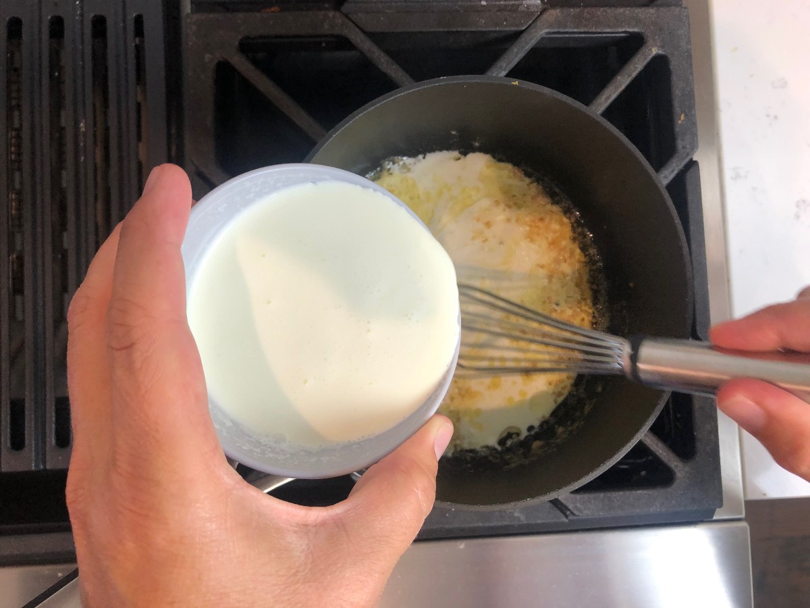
> More than 6 centimeters wide: is that true of the white cream located at (x=324, y=315)?
Yep
> Estimate, in the real 3D scene, the distance from the white cream located at (x=324, y=315) to the black saucepan located at (x=600, y=209).
Close to 17.6 centimeters.
> Judging by the image, how wide do you think the black saucepan is?
Looks like 19.8 centimeters.
